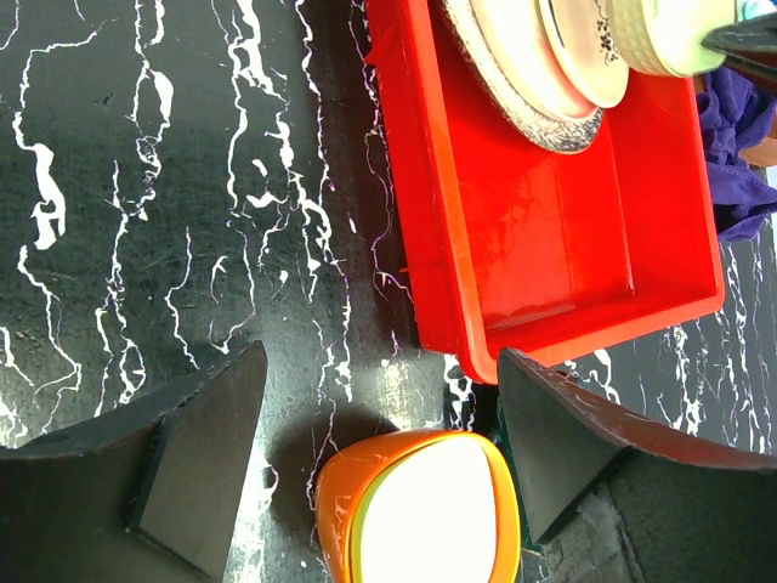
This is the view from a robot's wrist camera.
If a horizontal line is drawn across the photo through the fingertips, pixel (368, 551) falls below it.
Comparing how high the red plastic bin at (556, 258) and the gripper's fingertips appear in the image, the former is higher.
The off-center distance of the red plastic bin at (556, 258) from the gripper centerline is 15 cm to the right.
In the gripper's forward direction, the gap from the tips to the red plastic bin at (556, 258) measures 21 cm.
